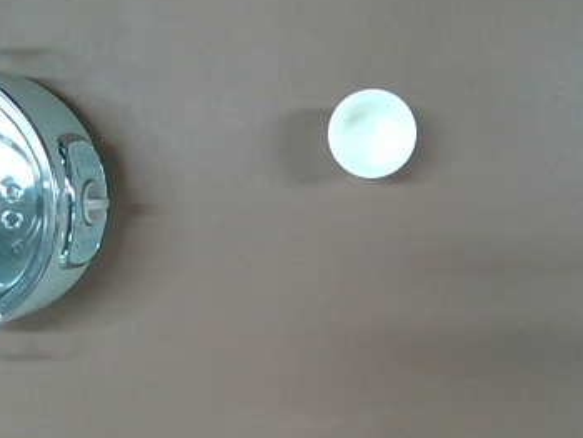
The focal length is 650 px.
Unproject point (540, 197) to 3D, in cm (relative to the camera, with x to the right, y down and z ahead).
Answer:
(25.0, -2.1, 65.2)

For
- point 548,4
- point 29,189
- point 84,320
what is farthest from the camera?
point 84,320

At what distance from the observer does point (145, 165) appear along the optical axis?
0.67m

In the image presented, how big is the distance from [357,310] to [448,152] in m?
0.18

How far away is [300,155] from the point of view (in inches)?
25.96

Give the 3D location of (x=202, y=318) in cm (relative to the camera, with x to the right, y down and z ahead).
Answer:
(-9.4, 10.6, 67.6)

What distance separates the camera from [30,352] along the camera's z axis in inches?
27.01

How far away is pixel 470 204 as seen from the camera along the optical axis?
65.5 centimetres

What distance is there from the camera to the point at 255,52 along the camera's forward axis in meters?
0.65

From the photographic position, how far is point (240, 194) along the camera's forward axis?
0.67 metres

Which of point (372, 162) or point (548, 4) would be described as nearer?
point (372, 162)

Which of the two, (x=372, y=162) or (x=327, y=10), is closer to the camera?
(x=372, y=162)

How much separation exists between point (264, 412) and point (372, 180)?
26.9 centimetres

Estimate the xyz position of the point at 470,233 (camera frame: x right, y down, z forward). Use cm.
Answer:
(18.1, 1.6, 65.7)

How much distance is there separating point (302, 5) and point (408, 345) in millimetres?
361

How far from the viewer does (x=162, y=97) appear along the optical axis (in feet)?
2.17

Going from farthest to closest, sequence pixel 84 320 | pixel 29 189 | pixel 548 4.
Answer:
1. pixel 84 320
2. pixel 548 4
3. pixel 29 189

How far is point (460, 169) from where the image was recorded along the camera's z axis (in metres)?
0.65

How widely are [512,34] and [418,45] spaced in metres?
0.09

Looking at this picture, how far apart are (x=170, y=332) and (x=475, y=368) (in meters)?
0.32

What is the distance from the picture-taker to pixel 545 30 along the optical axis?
0.64m

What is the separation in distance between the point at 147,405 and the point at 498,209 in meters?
0.42
